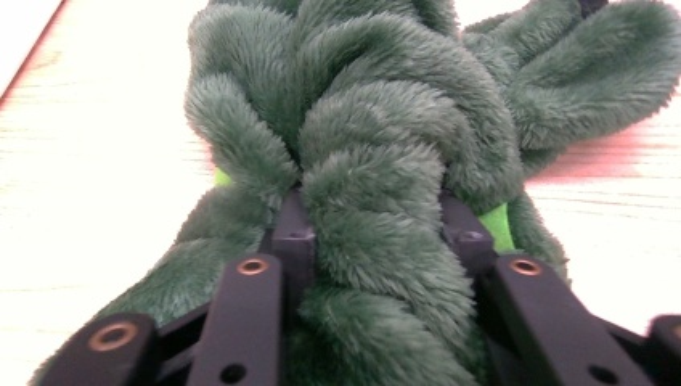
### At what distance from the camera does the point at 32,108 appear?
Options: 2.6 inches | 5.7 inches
5.7 inches

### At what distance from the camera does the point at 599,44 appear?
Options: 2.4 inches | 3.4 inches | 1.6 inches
3.4 inches

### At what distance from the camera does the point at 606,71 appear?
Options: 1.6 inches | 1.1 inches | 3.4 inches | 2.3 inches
3.4 inches

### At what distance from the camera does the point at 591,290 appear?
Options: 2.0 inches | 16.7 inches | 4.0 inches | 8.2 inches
4.0 inches

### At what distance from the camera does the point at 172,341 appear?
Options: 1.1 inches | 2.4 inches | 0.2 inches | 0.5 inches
2.4 inches

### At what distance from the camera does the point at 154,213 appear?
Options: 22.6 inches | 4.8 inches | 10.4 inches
4.8 inches

